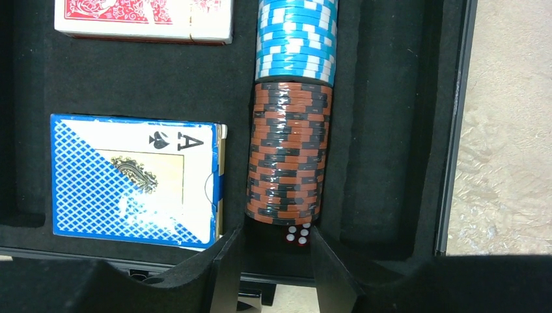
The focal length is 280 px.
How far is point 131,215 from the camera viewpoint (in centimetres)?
14.6

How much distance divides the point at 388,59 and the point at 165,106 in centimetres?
12.8

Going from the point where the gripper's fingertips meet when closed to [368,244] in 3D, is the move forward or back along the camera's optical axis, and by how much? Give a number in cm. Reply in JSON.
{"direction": "forward", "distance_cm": 2.6}

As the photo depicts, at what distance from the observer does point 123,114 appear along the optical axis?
5.91 inches

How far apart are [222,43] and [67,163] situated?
102 millimetres

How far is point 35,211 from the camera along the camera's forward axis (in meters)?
0.182

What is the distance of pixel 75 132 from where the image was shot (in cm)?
14.4

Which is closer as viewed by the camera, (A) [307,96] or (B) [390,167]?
(A) [307,96]

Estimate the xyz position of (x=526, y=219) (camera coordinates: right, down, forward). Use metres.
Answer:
(0.172, 0.042, 0.195)

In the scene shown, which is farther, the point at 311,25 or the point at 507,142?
the point at 507,142

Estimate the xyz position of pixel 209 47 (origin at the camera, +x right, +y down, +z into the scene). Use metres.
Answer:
(-0.037, -0.058, 0.145)

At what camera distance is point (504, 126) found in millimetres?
191

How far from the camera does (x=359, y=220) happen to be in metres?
0.173

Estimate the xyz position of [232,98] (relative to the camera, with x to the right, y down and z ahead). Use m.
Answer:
(-0.025, -0.032, 0.146)

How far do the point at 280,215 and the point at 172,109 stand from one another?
3.12 inches

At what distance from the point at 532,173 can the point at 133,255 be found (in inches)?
10.33

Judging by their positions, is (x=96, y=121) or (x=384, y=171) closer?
(x=96, y=121)

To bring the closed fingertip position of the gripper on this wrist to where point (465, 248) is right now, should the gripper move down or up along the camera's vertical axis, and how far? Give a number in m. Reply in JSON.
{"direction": "down", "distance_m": 0.027}

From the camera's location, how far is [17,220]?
0.171 meters

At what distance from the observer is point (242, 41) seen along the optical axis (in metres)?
0.144

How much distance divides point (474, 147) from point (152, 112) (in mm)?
207

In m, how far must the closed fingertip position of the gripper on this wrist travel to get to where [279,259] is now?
0.020

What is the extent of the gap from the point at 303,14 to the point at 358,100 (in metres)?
0.062

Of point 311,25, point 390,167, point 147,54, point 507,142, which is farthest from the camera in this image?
point 507,142

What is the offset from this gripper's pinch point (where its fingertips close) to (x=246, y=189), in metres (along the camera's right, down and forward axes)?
(-0.016, -0.020, 0.005)

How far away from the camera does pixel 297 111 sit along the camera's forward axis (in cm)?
12.9

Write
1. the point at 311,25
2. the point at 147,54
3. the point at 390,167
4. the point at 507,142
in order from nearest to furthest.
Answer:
the point at 311,25
the point at 147,54
the point at 390,167
the point at 507,142
